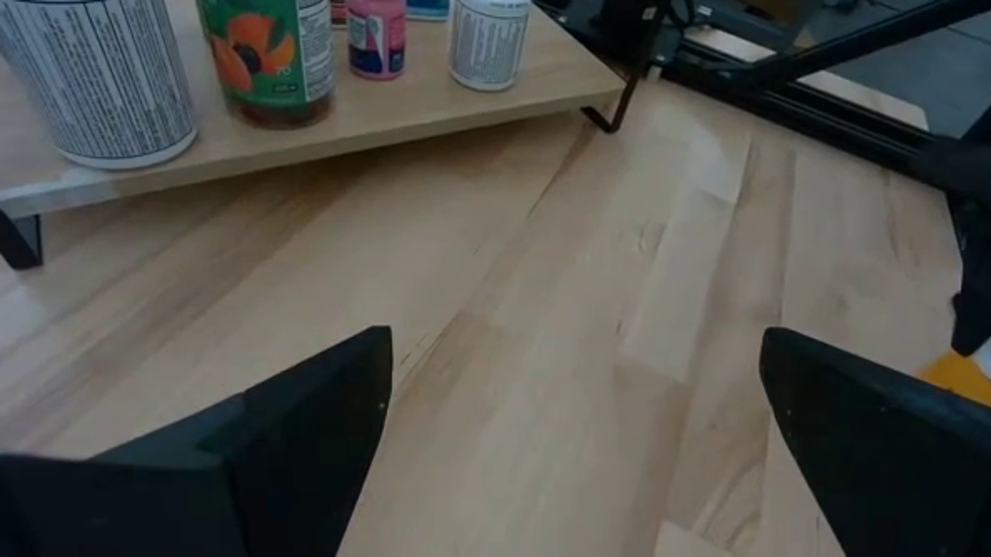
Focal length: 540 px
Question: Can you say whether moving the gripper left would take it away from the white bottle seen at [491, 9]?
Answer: No.

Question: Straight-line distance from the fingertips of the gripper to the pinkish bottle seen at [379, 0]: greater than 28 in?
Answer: No.

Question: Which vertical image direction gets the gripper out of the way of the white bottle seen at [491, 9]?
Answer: Down.

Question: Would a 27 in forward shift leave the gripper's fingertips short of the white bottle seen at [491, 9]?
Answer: No.

